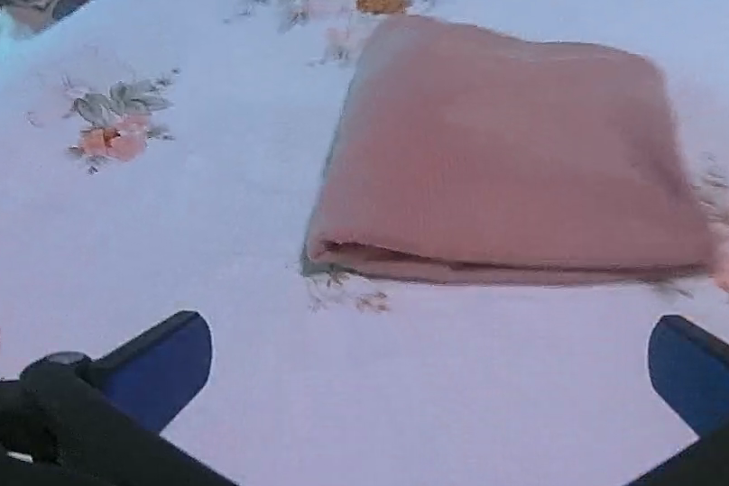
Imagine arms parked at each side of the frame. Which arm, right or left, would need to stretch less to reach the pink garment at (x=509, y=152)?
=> right
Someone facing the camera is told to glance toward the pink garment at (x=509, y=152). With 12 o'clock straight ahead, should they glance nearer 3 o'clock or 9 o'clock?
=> 9 o'clock
